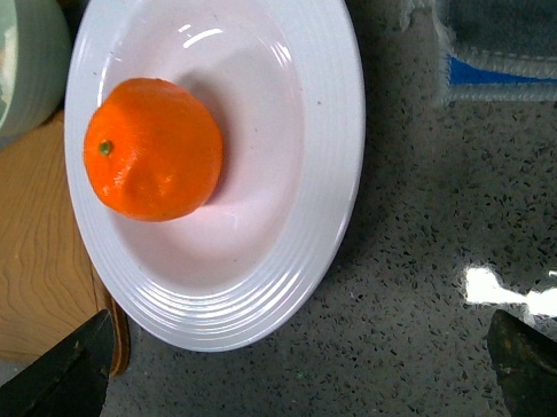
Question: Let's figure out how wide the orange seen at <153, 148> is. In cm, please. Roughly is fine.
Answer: 7 centimeters.

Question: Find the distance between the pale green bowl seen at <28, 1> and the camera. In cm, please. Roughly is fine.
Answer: 31 centimeters.

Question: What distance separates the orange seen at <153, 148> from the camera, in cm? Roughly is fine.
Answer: 21 centimeters.

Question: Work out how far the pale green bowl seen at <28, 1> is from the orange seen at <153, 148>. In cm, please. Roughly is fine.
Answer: 18 centimeters.

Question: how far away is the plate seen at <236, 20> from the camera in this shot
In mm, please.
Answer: 229 millimeters.

